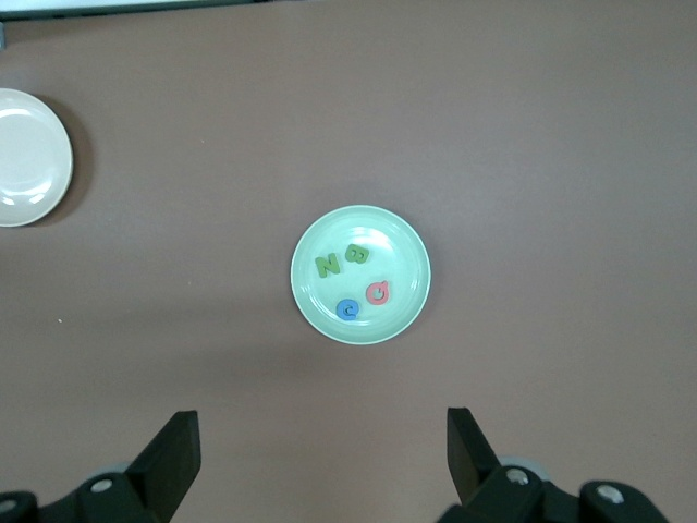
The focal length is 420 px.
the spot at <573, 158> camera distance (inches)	24
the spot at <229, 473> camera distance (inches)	25
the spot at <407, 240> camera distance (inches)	24
